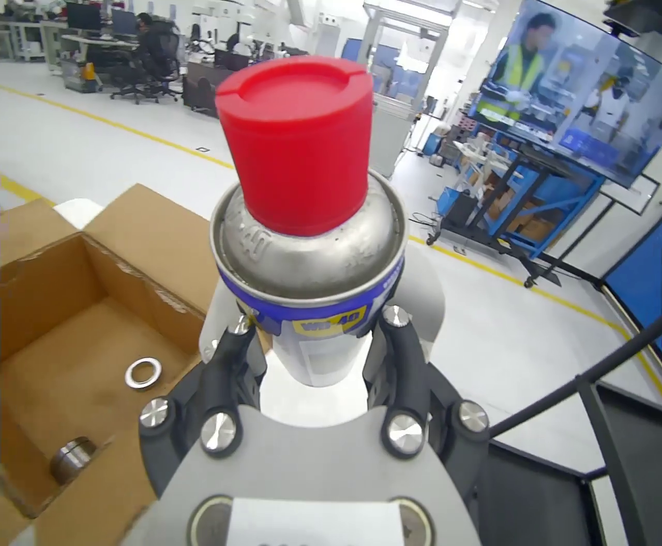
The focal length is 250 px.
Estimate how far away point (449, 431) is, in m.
0.068
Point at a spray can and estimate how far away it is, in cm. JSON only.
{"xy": [309, 236], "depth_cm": 6.9}
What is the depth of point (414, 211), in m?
2.836
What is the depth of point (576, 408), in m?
1.270
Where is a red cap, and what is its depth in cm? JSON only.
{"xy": [295, 118], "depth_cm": 4.6}
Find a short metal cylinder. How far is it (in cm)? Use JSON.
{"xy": [72, 457], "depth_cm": 26.3}
